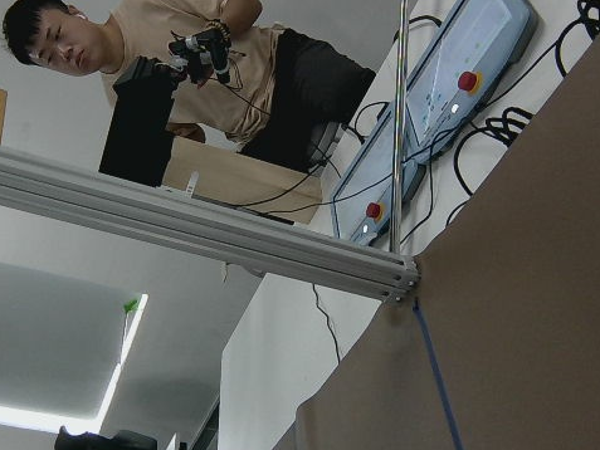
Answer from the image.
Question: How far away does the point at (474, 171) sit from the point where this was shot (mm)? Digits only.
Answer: 883

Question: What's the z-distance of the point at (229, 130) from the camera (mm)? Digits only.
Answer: 1770

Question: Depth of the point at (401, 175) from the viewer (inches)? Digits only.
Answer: 39.9

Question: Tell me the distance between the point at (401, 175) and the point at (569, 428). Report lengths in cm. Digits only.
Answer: 58.2

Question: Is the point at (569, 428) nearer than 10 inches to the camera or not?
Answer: no

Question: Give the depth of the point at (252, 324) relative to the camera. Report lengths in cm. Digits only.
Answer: 175.3

